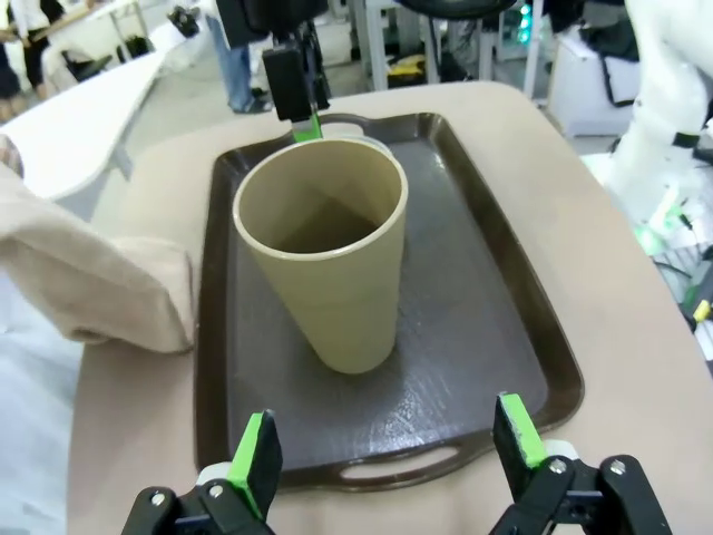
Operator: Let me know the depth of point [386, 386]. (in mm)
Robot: Approximately 300 millimetres.
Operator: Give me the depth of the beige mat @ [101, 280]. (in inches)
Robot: 10.5 inches.
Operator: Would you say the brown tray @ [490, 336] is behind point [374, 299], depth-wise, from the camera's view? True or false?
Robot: true
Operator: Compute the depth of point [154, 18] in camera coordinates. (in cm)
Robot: Maybe 241.9 centimetres.
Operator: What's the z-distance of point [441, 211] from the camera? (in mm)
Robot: Around 403 millimetres.
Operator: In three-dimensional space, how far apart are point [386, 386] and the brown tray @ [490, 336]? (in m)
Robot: It comes to 0.095 metres.
